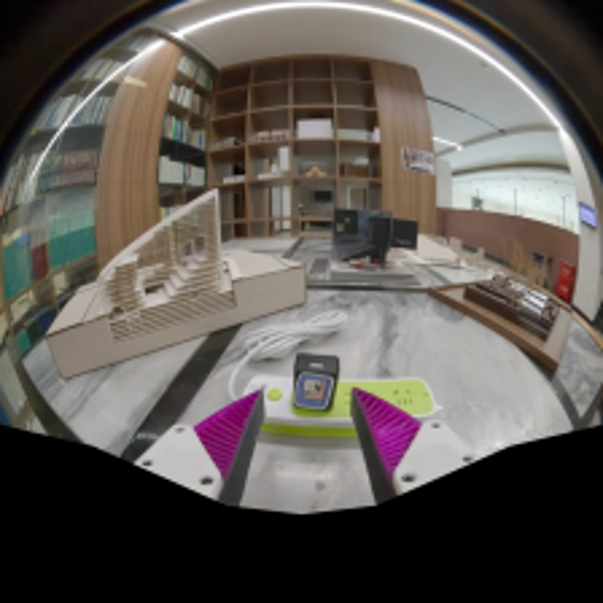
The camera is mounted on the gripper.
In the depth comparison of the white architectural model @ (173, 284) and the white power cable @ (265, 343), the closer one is the white power cable.
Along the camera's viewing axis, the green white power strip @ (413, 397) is 20.8 centimeters out.
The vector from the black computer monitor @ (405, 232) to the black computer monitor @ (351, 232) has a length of 22.4 centimeters.
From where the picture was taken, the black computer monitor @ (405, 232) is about 68.3 centimeters away.
